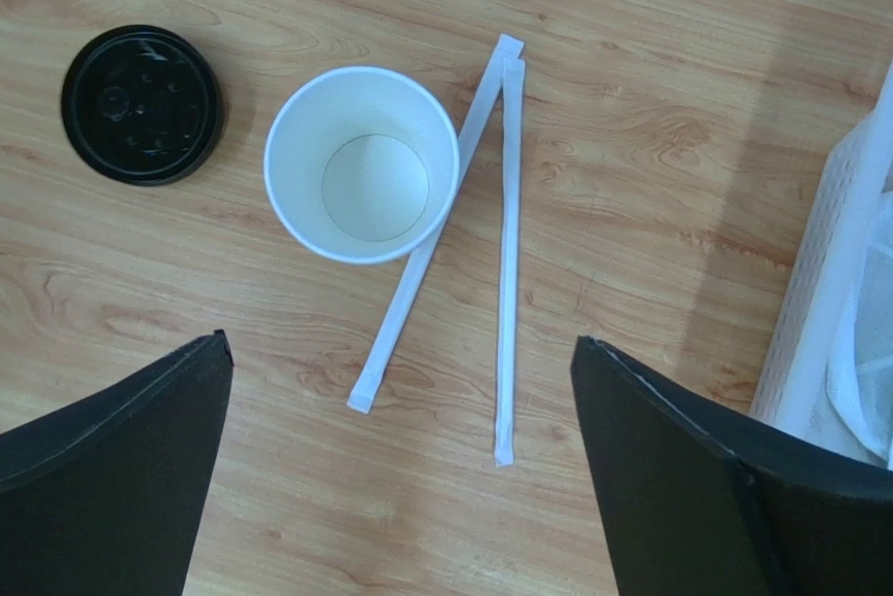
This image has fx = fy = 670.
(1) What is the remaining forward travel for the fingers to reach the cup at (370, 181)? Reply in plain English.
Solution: The approach depth from the fingertips to the cup at (370, 181) is about 20.6 cm.
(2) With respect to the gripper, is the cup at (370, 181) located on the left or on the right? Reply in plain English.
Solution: Measured against the claw, the cup at (370, 181) lies left.
